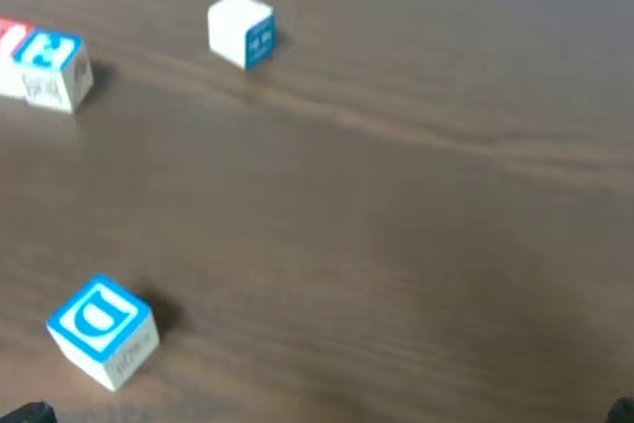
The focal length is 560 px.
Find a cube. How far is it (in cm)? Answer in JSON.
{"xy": [237, 18], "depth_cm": 34.0}
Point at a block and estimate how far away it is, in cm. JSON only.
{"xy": [100, 327], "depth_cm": 21.8}
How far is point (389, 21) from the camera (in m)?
0.410
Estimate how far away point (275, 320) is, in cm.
26.2
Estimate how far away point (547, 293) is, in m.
0.288
